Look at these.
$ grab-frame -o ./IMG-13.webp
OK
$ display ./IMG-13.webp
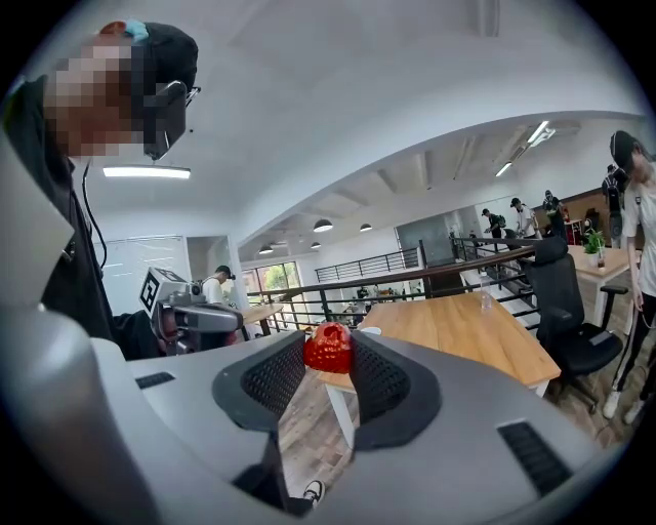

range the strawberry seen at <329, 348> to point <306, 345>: 1.5 centimeters
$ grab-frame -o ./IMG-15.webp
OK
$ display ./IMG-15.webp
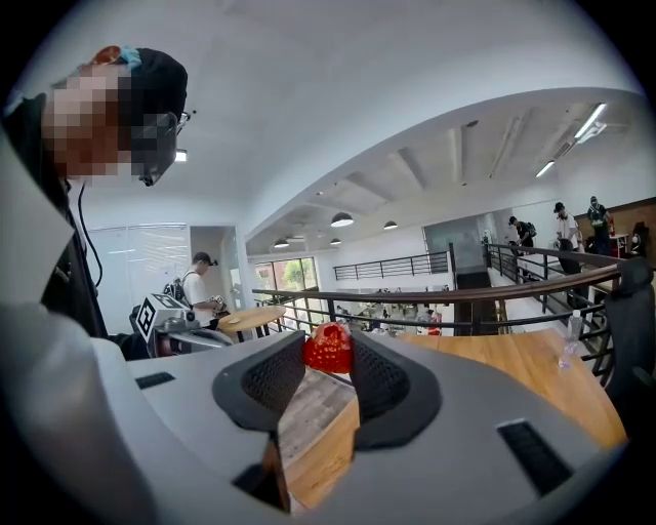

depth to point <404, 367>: 6.2 centimeters
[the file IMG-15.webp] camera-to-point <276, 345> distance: 8.5 centimeters
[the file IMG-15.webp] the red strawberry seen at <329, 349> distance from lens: 10.2 centimeters
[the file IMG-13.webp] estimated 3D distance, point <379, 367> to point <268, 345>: 5.8 centimeters
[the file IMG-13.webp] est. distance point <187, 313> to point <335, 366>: 23.9 centimeters
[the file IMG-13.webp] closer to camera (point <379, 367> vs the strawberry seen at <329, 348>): point <379, 367>
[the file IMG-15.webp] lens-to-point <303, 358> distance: 10.1 centimeters
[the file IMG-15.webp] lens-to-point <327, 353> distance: 10.2 centimeters
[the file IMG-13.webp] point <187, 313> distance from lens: 18.4 centimeters
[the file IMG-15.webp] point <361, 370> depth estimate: 8.9 centimeters
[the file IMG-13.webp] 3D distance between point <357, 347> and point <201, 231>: 320.6 centimeters
